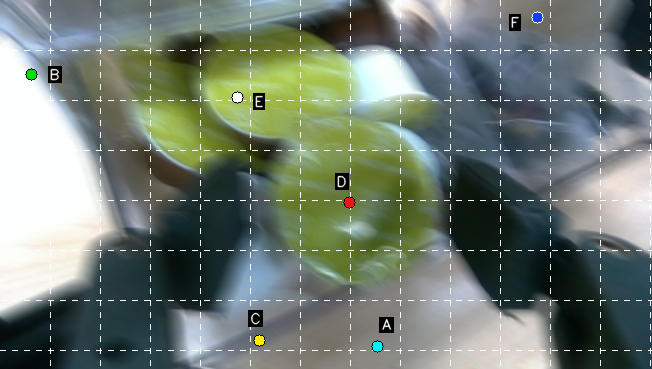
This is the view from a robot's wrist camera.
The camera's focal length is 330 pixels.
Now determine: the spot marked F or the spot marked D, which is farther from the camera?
the spot marked F
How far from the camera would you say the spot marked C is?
92 mm
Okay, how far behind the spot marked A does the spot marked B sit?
112 mm
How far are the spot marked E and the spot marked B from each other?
280 mm
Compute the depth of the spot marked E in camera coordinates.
108 mm
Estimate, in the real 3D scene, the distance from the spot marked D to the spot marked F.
199 mm
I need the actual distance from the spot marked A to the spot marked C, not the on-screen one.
90 mm
